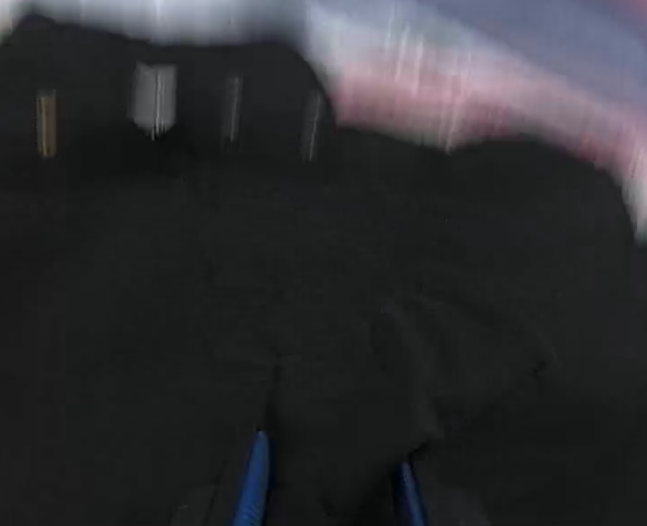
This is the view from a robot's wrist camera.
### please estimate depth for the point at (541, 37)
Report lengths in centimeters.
47.7 centimeters

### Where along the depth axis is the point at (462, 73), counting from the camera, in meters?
0.472 meters

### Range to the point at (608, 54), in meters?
0.484 meters

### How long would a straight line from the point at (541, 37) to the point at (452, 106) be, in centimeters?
15.4 centimeters

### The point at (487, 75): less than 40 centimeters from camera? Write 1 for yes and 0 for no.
0

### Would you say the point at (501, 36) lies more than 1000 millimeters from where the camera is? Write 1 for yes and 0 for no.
0

